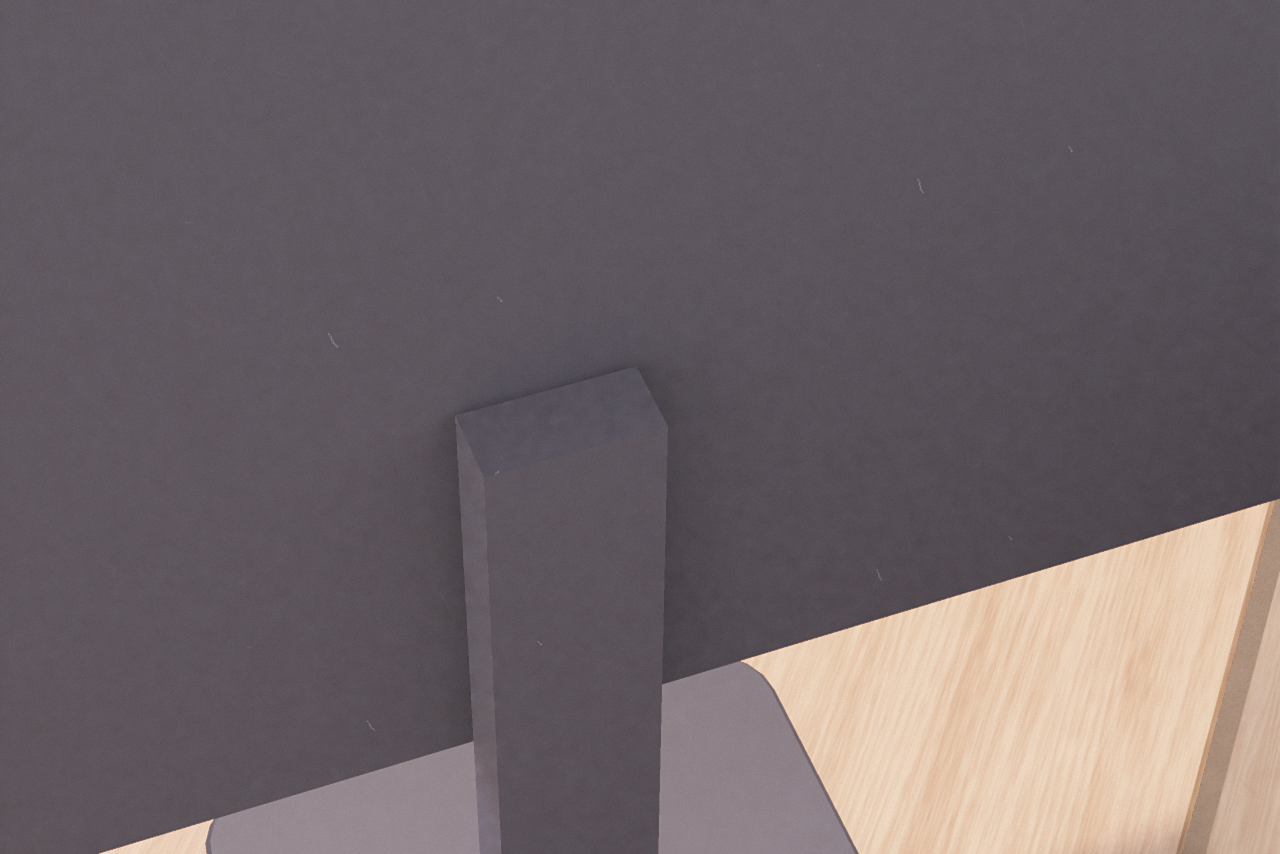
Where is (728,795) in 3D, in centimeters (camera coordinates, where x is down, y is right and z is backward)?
(13.4, 3.2, -108.7)

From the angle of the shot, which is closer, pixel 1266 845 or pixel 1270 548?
pixel 1270 548

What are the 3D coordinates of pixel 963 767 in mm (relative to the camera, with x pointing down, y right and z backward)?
(127, 120, -1109)

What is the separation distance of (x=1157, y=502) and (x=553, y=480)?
0.857ft

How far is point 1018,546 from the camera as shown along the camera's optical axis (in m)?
0.999

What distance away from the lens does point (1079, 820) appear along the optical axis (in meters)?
1.093

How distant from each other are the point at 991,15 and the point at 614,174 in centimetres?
11.2

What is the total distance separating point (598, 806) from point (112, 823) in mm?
156

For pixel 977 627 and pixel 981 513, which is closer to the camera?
pixel 981 513

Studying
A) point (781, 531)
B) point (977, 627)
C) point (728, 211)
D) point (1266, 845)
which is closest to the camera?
point (728, 211)

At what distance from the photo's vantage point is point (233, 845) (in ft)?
3.514

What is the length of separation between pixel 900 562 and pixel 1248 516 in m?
0.264

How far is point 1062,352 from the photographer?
0.932 meters

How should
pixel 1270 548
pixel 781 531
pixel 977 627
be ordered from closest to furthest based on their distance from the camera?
pixel 781 531
pixel 977 627
pixel 1270 548

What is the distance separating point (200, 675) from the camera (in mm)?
890

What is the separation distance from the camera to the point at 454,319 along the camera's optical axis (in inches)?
32.31

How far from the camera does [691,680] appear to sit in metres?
1.123

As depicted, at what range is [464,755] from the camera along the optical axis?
43.25 inches

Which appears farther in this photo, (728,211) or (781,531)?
(781,531)

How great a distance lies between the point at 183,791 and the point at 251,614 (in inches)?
3.17

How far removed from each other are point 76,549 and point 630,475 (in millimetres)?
157

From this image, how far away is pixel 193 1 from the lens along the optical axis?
27.94 inches

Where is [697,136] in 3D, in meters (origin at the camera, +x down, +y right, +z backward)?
(-0.078, 0.015, -0.805)
